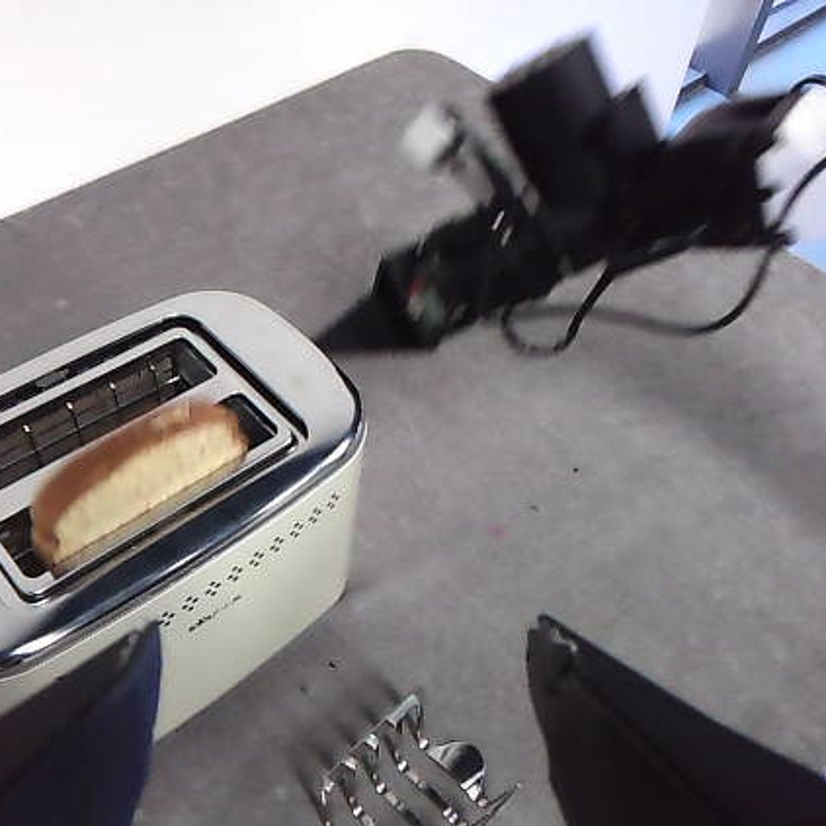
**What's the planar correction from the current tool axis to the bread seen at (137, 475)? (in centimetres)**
In the gripper's frame, pointing the fingers straight at the bread seen at (137, 475) calls for a shift of 9.2 cm left and 6.8 cm down.

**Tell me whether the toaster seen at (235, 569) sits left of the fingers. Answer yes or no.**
yes

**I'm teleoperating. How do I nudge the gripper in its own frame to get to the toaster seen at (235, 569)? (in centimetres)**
Move the gripper 5.5 cm left, 12.6 cm down and 27.4 cm forward.

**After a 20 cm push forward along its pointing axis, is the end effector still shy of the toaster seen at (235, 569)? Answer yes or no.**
yes

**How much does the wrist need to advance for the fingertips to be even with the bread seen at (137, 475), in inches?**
The bread seen at (137, 475): 9.9 in.

